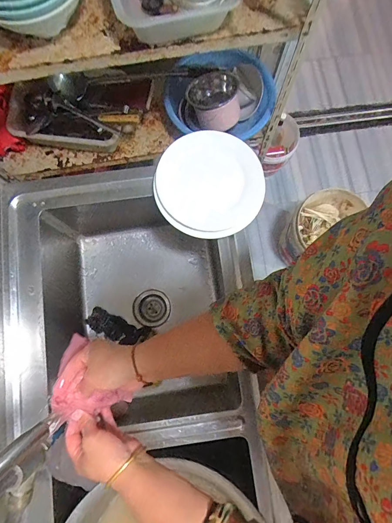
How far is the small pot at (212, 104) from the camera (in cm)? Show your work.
Edges: (217, 70), (217, 131)
Real span ≈ 18.2 cm
Span in the image = 131 - 70 = 61 px
Focal length ≈ 310 px
Depth = focal length · real span / span in the image = 310 · 18.2 / 61 = 92.5 cm
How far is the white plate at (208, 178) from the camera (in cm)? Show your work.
Edges: (152, 184), (265, 184)
Real span ≈ 25.8 cm
Span in the image = 265 - 152 = 113 px
Depth = focal length · real span / span in the image = 310 · 25.8 / 113 = 70.8 cm
